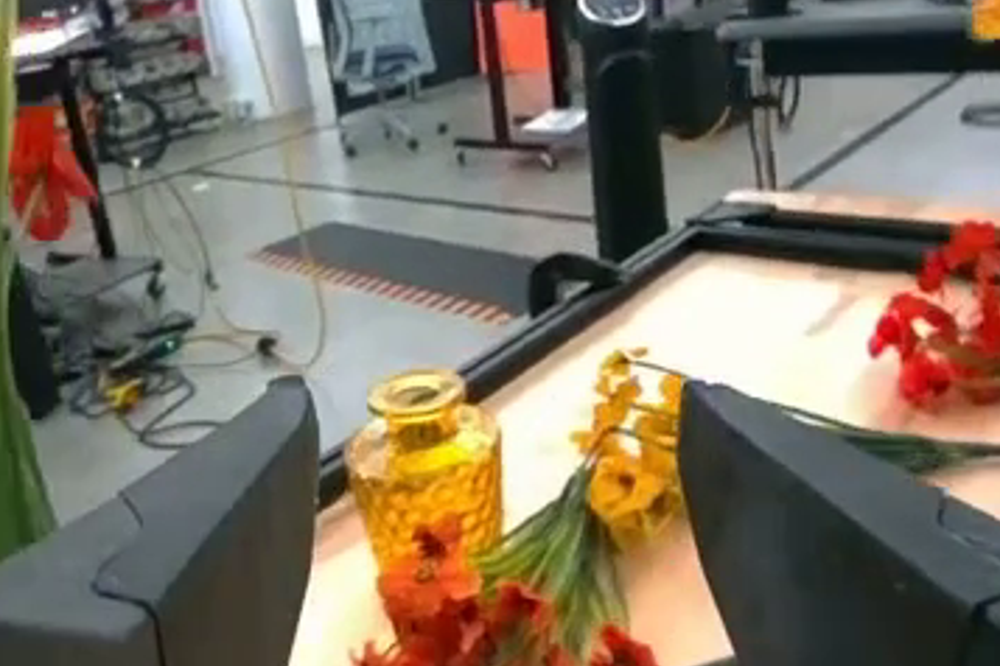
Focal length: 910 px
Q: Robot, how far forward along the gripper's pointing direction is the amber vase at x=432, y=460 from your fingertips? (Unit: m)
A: 0.249 m forward.
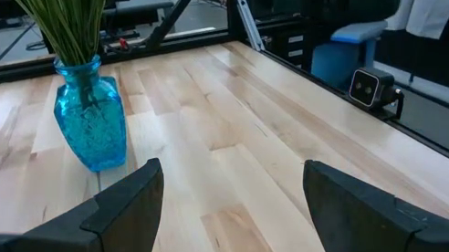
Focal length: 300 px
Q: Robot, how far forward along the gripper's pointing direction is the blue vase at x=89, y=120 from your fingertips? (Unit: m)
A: 0.195 m forward.
